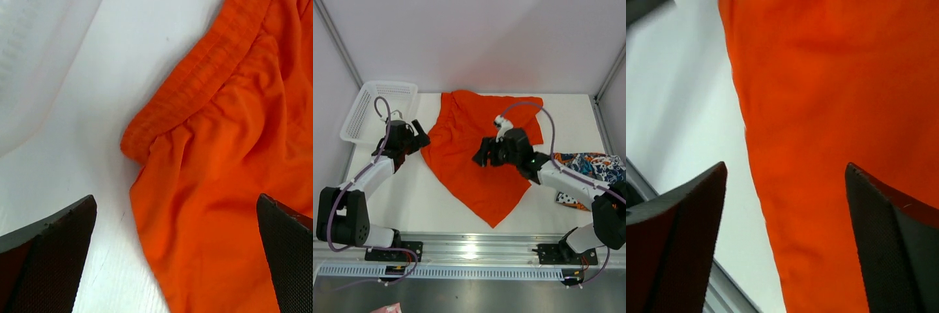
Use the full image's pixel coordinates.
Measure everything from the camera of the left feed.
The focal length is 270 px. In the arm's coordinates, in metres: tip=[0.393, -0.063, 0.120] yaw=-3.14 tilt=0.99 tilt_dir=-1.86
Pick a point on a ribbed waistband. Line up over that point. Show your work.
Ribbed waistband: at (197, 66)
Spot straight below the gripper: (140, 193)
Gap right in the picture ≈ 0.058 m
Gap up in the picture ≈ 0.115 m
Picture right, in the arm's axes = (cos(yaw), sin(yaw)) = (cos(-3.14), sin(-3.14)) = (-1.000, -0.002)
Picture up, in the arm's axes = (-sin(yaw), cos(yaw)) = (0.002, -1.000)
Move = gap right × picture right + gap up × picture up = 0.058 × (-1.000, -0.002) + 0.115 × (0.002, -1.000) = (-0.058, -0.115) m
New position = tip + move = (0.393, -0.063) + (-0.058, -0.115) = (0.335, -0.178) m
Length of the move = √((-0.058)² + (-0.115)²) = 0.129 m
Already lined up (within 0.02 m)? 0.129 ≥ 0.02, so no
